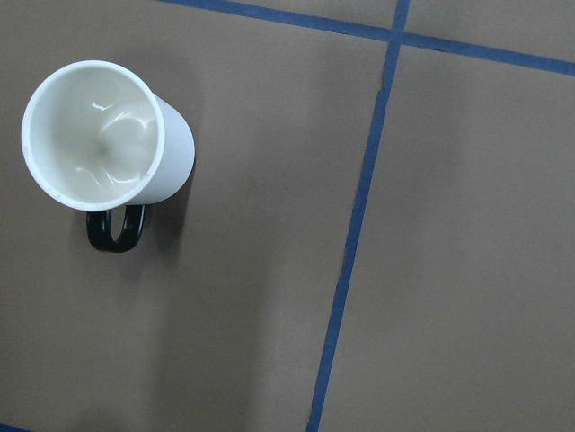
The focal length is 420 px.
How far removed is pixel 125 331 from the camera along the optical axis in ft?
1.186

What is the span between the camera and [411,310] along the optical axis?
345 millimetres

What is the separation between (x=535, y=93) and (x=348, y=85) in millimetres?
150

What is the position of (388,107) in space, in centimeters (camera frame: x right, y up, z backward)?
(8.2, 8.8, -34.2)

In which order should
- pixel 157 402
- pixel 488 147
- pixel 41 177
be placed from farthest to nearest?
1. pixel 157 402
2. pixel 488 147
3. pixel 41 177

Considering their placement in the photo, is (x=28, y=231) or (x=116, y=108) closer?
(x=116, y=108)

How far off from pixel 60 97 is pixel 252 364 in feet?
0.830

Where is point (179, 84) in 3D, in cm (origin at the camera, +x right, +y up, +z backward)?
(-9.3, 11.1, -35.3)

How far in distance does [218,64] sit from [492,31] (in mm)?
225

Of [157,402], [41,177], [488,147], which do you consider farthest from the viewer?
[157,402]

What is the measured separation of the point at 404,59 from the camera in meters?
0.339

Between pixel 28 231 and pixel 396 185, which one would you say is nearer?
pixel 396 185

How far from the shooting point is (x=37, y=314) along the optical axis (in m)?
0.366

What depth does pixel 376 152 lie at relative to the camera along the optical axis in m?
0.343

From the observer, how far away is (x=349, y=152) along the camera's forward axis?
34.5 cm

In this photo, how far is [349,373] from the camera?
350 mm

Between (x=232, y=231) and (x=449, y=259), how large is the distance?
182 millimetres

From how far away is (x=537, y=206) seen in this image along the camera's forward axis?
0.336 m

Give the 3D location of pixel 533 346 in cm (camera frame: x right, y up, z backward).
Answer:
(20.0, -10.8, -33.9)

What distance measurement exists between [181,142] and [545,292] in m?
0.314

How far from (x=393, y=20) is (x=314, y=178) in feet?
0.471

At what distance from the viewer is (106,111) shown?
0.335 m
